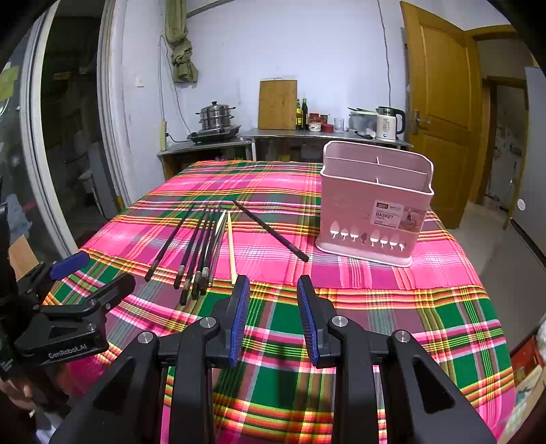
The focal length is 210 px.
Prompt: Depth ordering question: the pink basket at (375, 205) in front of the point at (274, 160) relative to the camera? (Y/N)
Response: Y

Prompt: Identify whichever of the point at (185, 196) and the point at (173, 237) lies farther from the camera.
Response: point at (185, 196)

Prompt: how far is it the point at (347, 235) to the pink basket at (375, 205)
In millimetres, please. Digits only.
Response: 59

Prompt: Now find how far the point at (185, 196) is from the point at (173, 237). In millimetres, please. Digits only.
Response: 192

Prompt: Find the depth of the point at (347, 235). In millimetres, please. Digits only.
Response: 268

